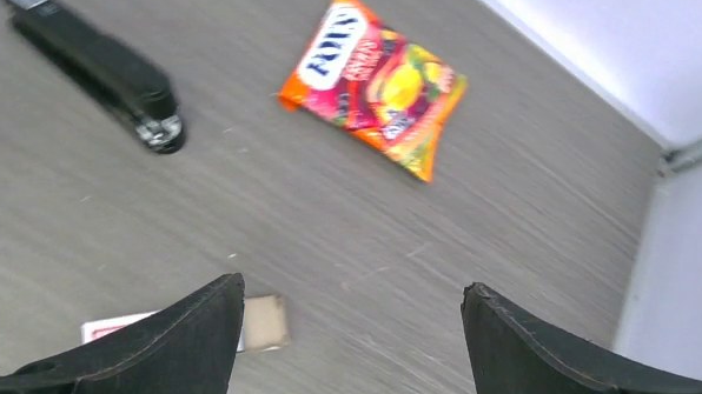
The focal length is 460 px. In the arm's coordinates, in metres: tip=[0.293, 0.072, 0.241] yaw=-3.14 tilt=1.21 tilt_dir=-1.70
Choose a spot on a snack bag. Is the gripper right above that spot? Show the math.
Snack bag: pixel (366, 80)
Going straight down, the gripper lands at: (256, 342)
Error right in the image ≈ 0.075 m
Error up in the image ≈ 0.232 m
Image right, in the arm's axes = (cos(yaw), sin(yaw)) = (cos(-3.14), sin(-3.14)) = (-1.000, -0.002)
Image up, in the arm's axes = (-sin(yaw), cos(yaw)) = (0.002, -1.000)
Move = error right × image right + error up × image up = 0.075 × (-1.000, -0.002) + 0.232 × (0.002, -1.000) = (-0.075, -0.232) m
Target = tip + move = (0.293, 0.072) + (-0.075, -0.232) = (0.218, -0.160) m
Distance to move = √((-0.075)² + (-0.232)²) = 0.244 m
Lined up (within 0.02 m)? 0.244 ≥ 0.02, so no
